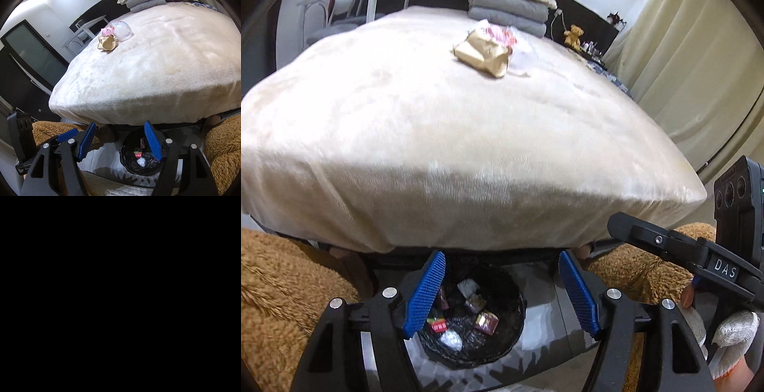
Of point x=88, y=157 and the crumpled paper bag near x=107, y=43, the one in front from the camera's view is the crumpled paper bag near x=107, y=43.
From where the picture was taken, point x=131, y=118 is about 24 centimetres away.
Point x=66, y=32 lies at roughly 148 centimetres from the camera.
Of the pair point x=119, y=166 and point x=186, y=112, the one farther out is point x=119, y=166.
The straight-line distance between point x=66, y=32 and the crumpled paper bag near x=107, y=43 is 223 centimetres.
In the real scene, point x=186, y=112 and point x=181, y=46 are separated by 14 centimetres, point to point.
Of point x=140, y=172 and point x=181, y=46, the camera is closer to point x=181, y=46.
